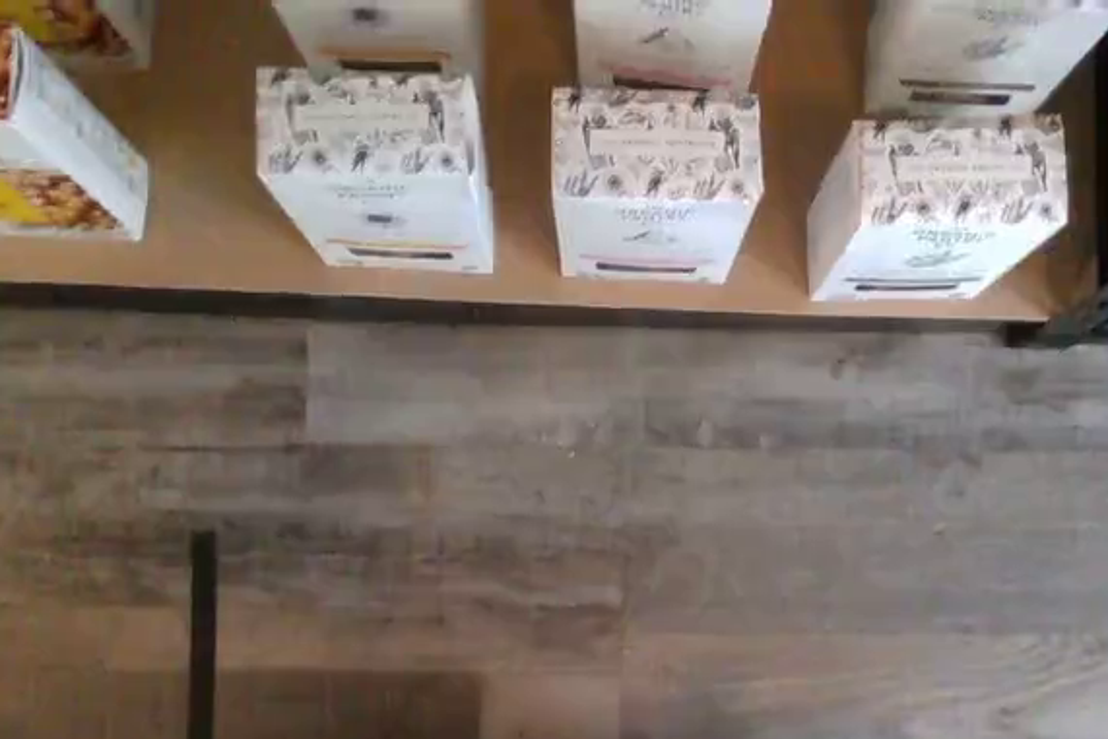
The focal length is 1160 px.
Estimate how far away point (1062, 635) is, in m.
0.911
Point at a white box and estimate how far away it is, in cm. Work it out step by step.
Position in the image: (656, 169)
Edge pixels: (554, 186), (761, 186)
Apparent span = 761 − 554 = 207 px
Actual span ≈ 12.0 cm
Distance from the camera = focal length × actual span ÷ apparent span = 1160 × 12.0 ÷ 207 = 67.2 cm
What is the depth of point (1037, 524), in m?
0.920
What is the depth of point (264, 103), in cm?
66.9
